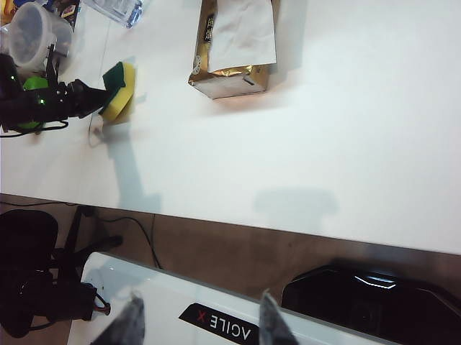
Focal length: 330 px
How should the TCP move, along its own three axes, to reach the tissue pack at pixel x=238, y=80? 0.6 cm right, 3.6 cm down, 34.9 cm forward
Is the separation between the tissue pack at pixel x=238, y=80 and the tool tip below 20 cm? no
